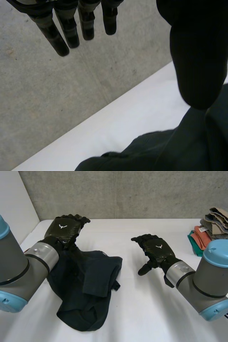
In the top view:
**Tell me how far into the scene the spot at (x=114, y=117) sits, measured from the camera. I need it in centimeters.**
54.7

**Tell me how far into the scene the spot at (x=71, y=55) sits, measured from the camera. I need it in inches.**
24.9

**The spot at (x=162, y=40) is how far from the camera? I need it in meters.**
0.841

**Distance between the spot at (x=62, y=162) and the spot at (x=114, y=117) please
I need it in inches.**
9.1

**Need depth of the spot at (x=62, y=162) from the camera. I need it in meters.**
0.437

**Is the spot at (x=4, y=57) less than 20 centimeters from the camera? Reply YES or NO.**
NO

